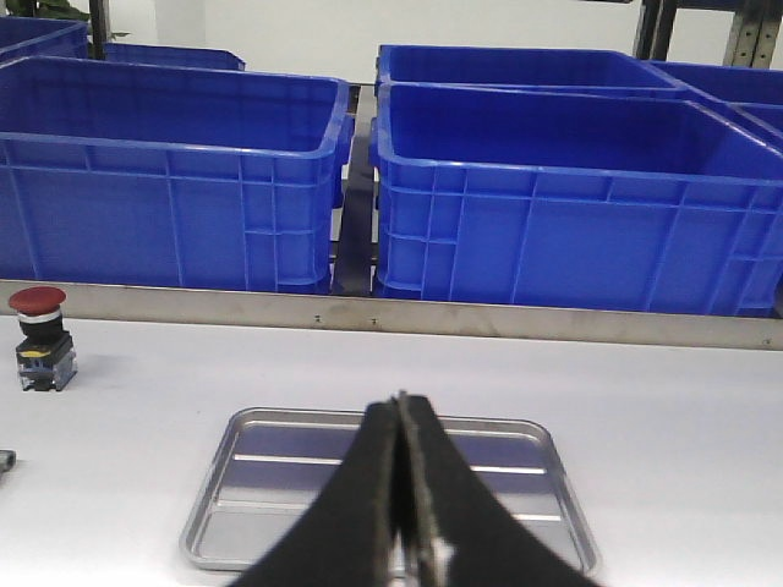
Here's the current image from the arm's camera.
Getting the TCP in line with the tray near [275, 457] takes 7.9 centimetres to the left and 18.4 centimetres down.
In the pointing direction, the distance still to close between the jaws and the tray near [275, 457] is 24.2 centimetres.
